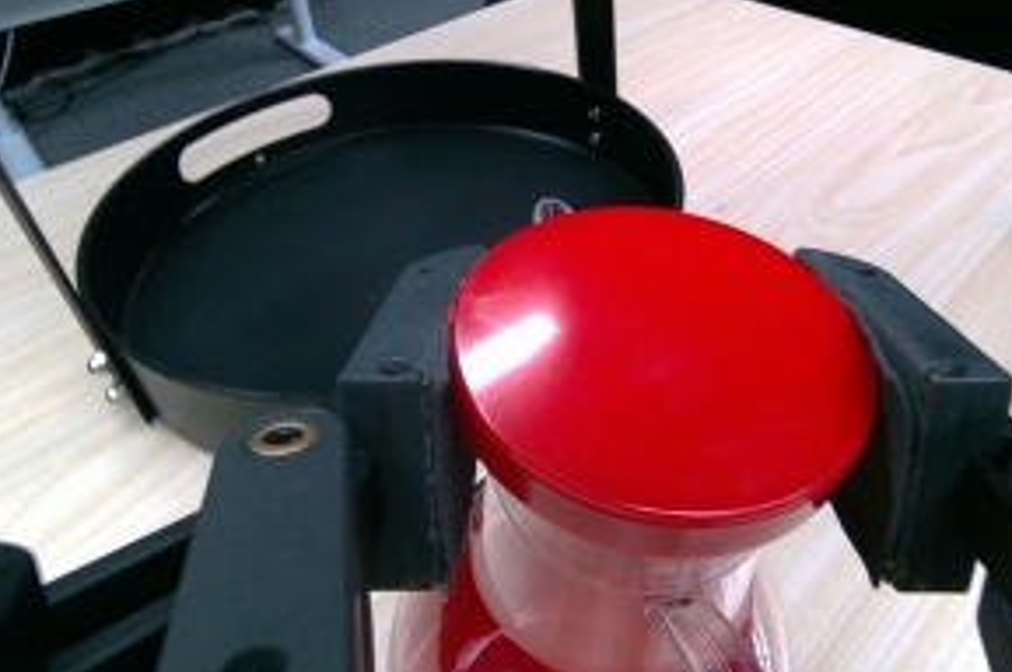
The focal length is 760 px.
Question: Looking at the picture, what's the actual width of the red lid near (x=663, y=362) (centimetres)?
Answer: 4 cm or so.

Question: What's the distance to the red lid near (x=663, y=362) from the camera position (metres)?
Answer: It's roughly 0.08 m from the lens.

